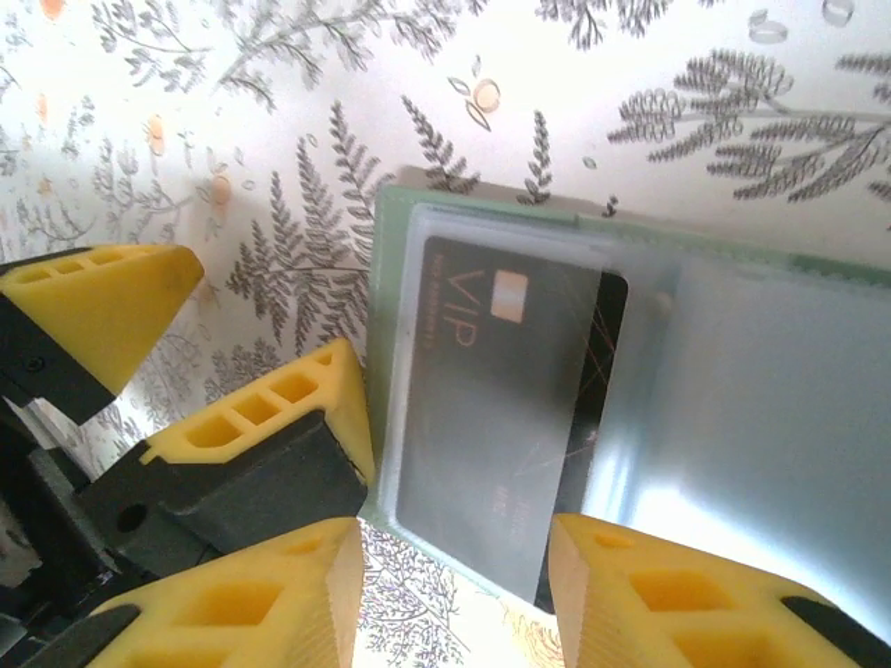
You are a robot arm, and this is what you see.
gap between jaw tips and the card holder at (x=724, y=404)?
0.060 m
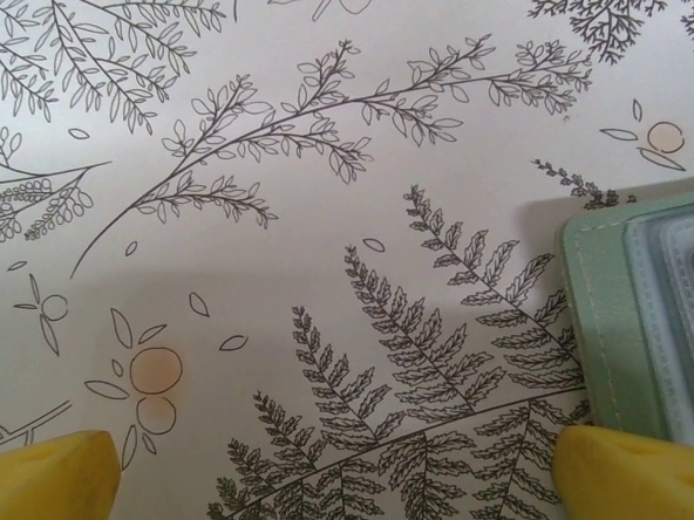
gap between jaw tips and the card holder at (x=634, y=317)?
0.063 m
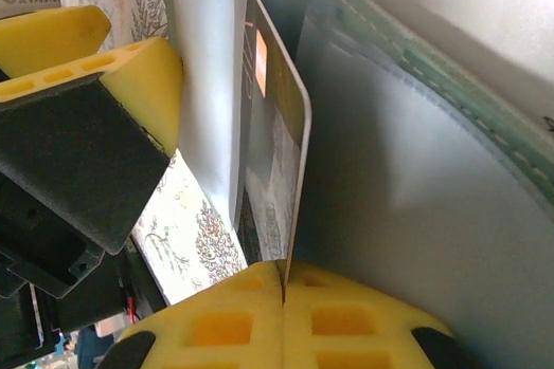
gap between jaw tips and the card holder at (x=529, y=162)?
0.060 m
